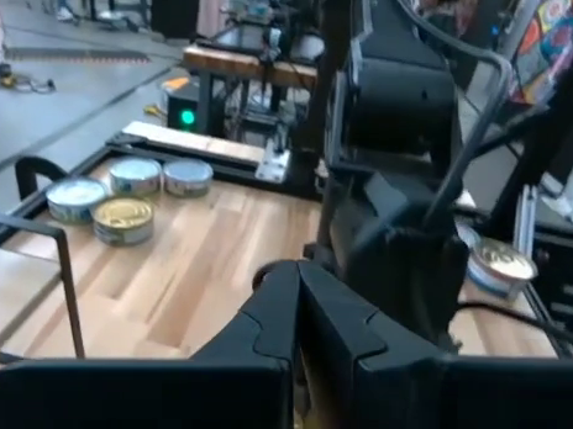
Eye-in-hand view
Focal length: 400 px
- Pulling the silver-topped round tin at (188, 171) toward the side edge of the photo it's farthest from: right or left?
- right
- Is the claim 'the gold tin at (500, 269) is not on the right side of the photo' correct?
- no
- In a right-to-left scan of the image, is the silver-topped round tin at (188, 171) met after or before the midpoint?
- after
